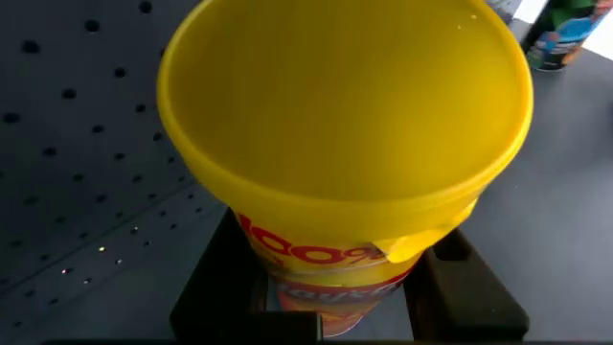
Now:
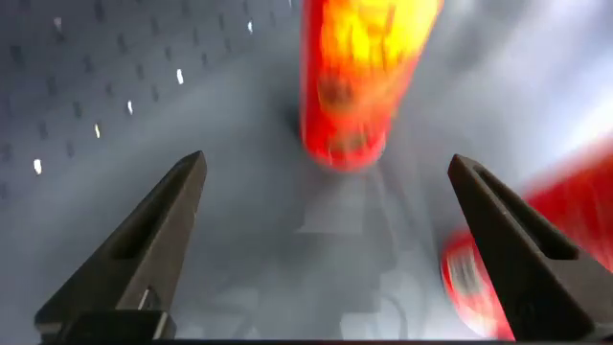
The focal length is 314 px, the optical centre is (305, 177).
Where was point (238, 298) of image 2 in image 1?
out of view
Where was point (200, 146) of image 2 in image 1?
hidden
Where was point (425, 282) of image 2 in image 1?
out of view
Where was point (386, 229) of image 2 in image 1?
out of view
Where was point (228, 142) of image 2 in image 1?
hidden
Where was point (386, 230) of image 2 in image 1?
out of view
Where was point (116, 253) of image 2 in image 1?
on the gripper
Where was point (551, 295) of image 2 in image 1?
on the gripper
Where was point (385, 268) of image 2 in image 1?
out of view
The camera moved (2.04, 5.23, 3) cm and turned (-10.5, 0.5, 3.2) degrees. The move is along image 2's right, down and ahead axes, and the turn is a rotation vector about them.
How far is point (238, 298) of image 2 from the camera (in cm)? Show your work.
Match in image 1: out of view, so can't triangulate
Estimated depth ≈ 20.0 cm
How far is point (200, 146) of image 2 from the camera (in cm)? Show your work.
Match in image 1: hidden, so can't triangulate
Estimated depth ≈ 25.3 cm
